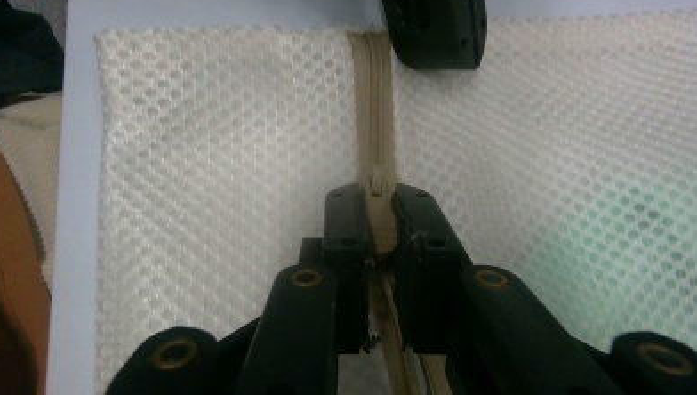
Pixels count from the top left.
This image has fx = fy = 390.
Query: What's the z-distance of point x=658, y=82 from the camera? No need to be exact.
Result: Maybe 14 cm.
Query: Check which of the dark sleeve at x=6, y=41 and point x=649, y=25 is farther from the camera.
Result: The dark sleeve at x=6, y=41, I'd say.
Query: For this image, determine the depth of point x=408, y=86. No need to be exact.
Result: Somewhere near 13 cm.
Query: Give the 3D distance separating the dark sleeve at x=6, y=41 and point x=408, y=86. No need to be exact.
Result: That's roughly 31 cm.
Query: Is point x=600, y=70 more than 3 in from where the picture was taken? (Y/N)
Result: Y
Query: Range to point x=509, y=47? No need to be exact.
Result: Around 14 cm.
